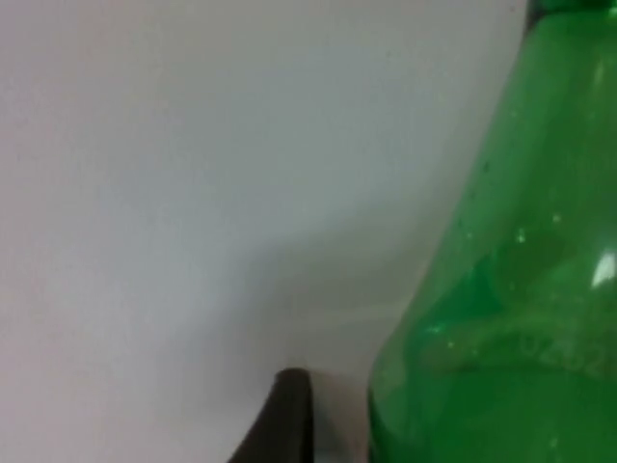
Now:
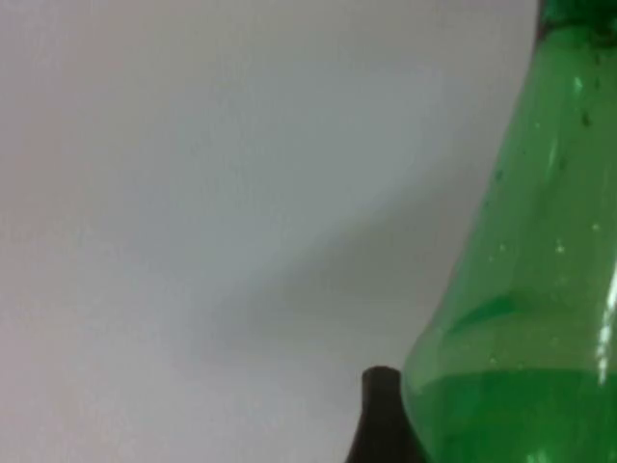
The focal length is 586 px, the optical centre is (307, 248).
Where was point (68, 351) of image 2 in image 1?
[41, 238]
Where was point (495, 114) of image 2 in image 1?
out of view
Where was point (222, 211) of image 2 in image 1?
[292, 24]
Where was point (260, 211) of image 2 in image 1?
[358, 29]
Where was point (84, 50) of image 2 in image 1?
out of view
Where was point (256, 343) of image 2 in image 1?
[331, 251]
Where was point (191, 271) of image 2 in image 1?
[235, 126]
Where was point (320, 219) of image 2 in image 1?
[459, 50]
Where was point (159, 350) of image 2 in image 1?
[180, 248]
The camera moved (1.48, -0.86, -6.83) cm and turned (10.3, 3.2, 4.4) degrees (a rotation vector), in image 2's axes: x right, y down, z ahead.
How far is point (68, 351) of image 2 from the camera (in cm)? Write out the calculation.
Match in image 1: (41, 238)
Lens distortion: small
Corrected for the turn = (41, 238) rotated by (-10.3, -3.2, -4.4) degrees = (0, 368)
Parallax in x = 0 - 68 = -68 px
Pixels from centre = 0 - 307 = -307 px
Depth = (focal length × move right - pixels from centre × move ahead) / parallax = (586 × 1.48 - (-307) × (-6.83)) / (-68) = (867.28 - 2096.81) / (-68) = -1229.53 / (-68) = 18.1 cm
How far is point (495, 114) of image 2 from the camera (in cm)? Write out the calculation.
Match in image 1: out of view, so can't triangulate
Depth ≈ 17.9 cm
